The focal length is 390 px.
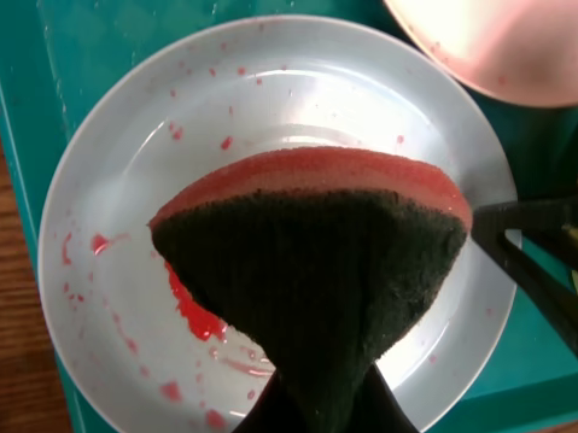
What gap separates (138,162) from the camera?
15.5 cm

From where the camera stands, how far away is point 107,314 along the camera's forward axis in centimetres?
16.3

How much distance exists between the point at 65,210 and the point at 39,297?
1.87 inches

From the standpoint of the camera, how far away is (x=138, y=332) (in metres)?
0.166

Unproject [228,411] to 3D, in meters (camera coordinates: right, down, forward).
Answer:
(-0.027, 0.087, 0.177)

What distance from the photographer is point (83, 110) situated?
154 mm

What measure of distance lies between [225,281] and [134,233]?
0.361 feet

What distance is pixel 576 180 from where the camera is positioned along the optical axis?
18.1cm

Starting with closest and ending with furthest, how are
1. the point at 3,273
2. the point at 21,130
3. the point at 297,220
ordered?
the point at 297,220 → the point at 21,130 → the point at 3,273

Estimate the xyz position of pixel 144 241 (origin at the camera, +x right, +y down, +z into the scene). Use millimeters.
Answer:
(-57, 10, 161)

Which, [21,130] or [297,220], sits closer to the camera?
[297,220]

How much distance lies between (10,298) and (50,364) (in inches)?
1.25

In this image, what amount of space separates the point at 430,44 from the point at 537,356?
0.169 metres

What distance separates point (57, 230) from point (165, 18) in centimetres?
8.7

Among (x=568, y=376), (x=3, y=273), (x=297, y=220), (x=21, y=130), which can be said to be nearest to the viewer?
(x=297, y=220)

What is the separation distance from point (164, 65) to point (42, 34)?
0.049 m

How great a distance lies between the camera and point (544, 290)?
131 millimetres

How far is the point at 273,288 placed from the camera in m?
0.061

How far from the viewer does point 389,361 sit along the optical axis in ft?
0.600

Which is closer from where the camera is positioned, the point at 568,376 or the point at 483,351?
the point at 483,351

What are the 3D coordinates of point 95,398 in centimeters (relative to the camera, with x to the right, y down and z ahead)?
(-7.0, 6.7, 15.0)

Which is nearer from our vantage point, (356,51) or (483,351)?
(356,51)

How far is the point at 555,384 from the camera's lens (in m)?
0.199
